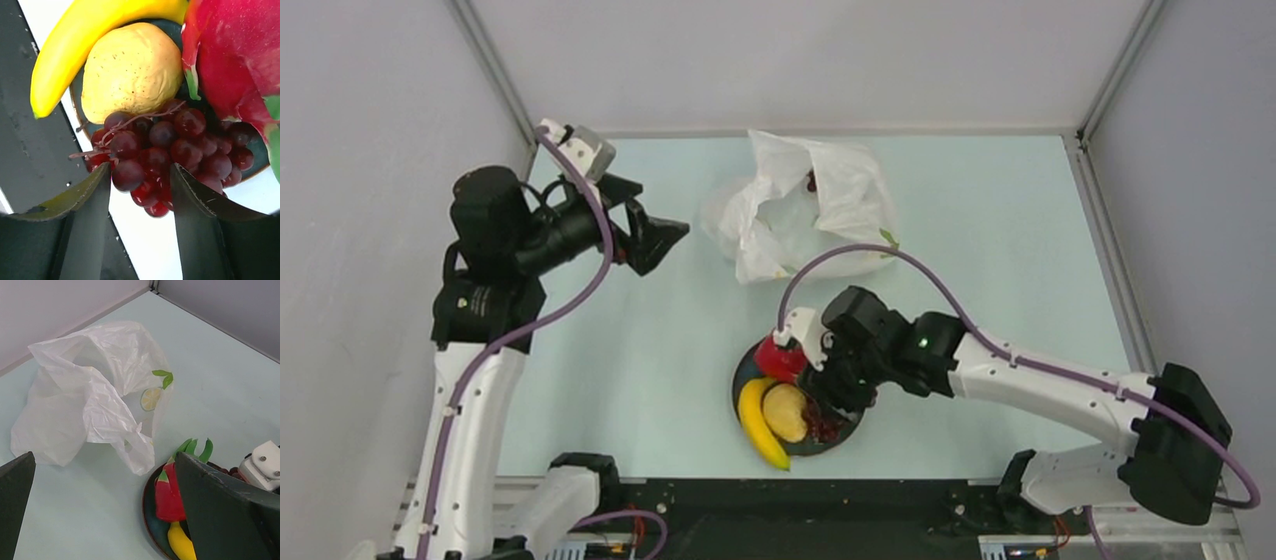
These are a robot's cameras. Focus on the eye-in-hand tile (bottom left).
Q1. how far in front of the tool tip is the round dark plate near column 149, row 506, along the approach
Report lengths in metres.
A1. 0.100 metres.

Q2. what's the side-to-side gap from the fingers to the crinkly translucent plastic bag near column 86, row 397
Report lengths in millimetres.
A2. 24 millimetres left.

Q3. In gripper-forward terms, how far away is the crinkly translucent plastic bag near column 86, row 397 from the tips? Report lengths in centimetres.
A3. 15.0 centimetres.

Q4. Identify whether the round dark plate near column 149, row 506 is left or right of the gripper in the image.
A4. Right.

